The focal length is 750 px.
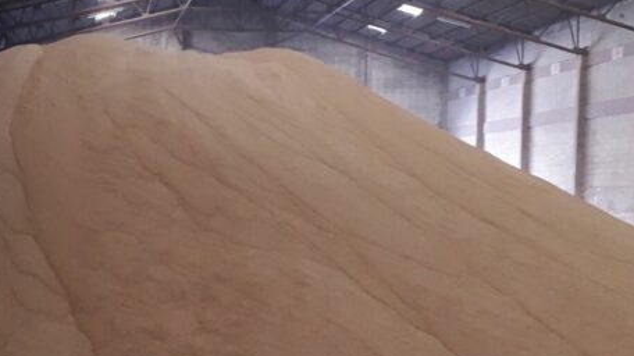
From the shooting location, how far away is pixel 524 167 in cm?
2440

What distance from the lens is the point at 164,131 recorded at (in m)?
4.03

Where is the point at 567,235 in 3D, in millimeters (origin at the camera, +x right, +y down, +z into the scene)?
(1480, 363, 4949)

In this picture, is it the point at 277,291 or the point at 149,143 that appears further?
the point at 149,143

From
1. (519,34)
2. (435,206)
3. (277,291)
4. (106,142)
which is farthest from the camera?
(519,34)

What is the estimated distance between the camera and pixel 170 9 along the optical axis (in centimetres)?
2676

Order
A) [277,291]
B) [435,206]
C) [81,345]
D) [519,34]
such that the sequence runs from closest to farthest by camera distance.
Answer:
[81,345]
[277,291]
[435,206]
[519,34]

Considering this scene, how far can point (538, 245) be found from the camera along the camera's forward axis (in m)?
4.56

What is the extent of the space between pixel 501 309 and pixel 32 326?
2186mm

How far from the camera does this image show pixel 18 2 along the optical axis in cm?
2017

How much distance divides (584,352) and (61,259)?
7.86 feet

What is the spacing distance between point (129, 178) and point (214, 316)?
986 mm

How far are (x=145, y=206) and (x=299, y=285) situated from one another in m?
0.81

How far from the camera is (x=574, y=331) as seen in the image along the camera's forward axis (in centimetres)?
382

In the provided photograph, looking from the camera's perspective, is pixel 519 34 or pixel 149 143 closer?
pixel 149 143

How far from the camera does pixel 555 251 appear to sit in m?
4.57

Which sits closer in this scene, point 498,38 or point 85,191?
point 85,191

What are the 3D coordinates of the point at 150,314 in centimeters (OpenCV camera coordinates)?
(-65, 54, 288)

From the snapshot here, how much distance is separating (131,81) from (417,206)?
5.98 feet

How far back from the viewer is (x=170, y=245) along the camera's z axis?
128 inches

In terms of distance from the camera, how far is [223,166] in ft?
12.8

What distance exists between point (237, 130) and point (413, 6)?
19.7m

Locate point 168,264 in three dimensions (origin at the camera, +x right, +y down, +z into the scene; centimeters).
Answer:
(-63, 37, 315)
